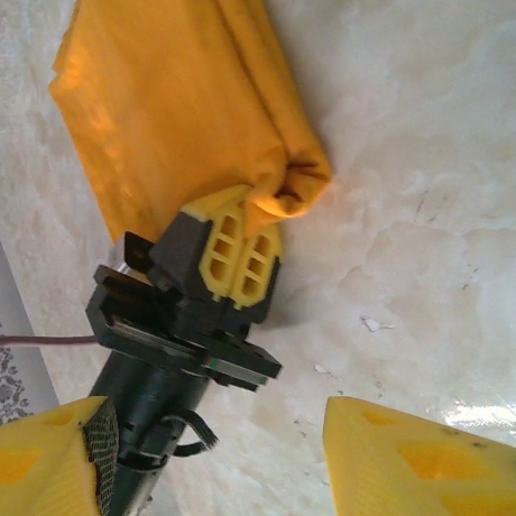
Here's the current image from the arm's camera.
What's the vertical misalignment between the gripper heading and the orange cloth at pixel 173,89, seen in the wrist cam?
Up 47 millimeters.

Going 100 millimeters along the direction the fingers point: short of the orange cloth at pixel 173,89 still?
Yes.

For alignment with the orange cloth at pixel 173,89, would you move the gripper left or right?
Left.

